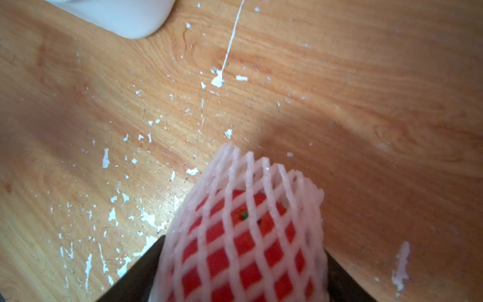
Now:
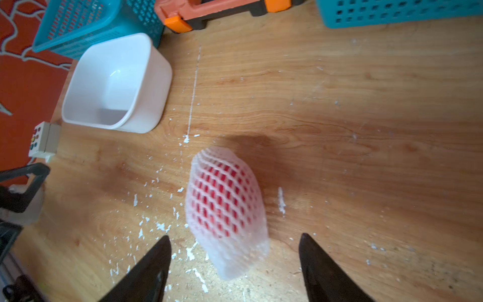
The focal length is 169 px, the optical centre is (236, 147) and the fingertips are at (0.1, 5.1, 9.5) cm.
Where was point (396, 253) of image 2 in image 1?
out of view
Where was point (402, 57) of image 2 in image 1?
out of view
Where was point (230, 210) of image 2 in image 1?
out of view
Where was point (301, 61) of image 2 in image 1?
out of view
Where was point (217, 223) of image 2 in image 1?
out of view
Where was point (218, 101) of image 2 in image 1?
[307, 17]
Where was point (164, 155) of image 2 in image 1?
[167, 96]
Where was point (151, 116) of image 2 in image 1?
[147, 7]
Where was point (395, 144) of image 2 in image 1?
out of view
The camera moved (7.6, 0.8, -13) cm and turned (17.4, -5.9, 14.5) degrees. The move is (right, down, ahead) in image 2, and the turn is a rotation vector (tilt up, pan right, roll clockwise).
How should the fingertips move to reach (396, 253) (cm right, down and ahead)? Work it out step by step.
In image 1: out of view, so can't triangulate
Depth by eye ≈ 15.3 cm
Right of the camera ≈ 14.6 cm
Down from the camera ≈ 9.0 cm
From the fingertips = (right, down, depth) - fingertips = (14.6, 9.0, 15.3) - (0.1, 5.1, 9.5) = (14.5, 3.9, 5.8) cm
Between the fingers? no
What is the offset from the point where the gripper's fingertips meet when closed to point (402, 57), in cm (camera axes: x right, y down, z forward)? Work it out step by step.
In image 1: out of view, so can't triangulate
Depth by eye ≈ 18.3 cm
Right of the camera ≈ 18.0 cm
Down from the camera ≈ -9.0 cm
From the fingertips = (right, down, depth) - fingertips = (18.0, -9.0, 18.3) - (0.1, 5.1, 9.5) = (17.9, -14.1, 8.8) cm
Between the fingers? no
